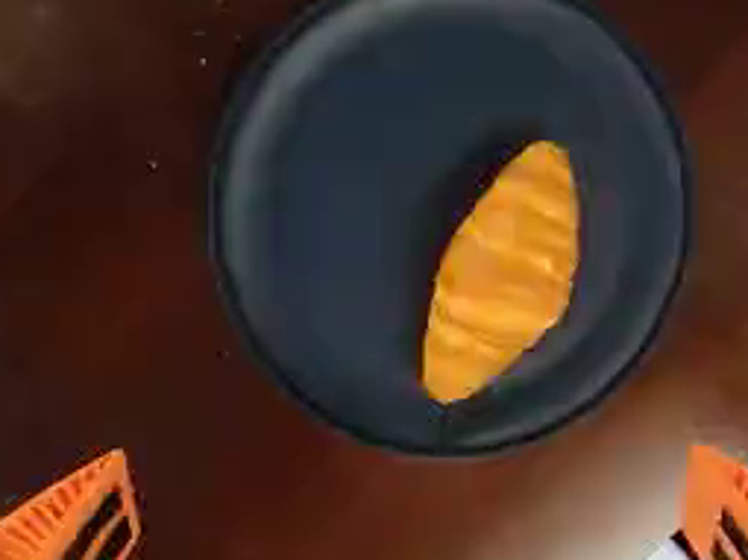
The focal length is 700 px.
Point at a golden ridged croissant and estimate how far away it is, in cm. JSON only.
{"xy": [508, 268], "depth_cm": 35.0}
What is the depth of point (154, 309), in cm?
38.4
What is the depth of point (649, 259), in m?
0.386
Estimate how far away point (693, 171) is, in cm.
39.0
